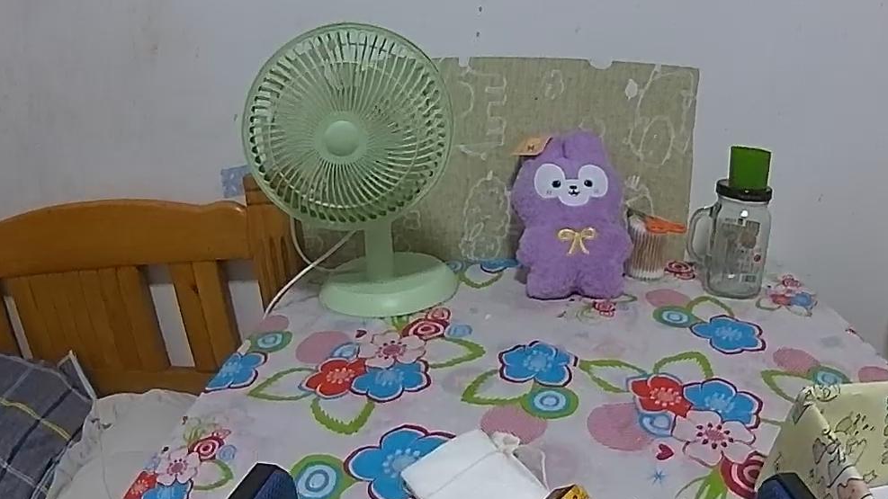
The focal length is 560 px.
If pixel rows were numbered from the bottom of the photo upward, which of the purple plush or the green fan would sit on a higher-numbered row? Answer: the green fan
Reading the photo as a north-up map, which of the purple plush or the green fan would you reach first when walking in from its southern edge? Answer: the purple plush
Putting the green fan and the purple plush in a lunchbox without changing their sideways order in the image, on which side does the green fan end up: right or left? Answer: left
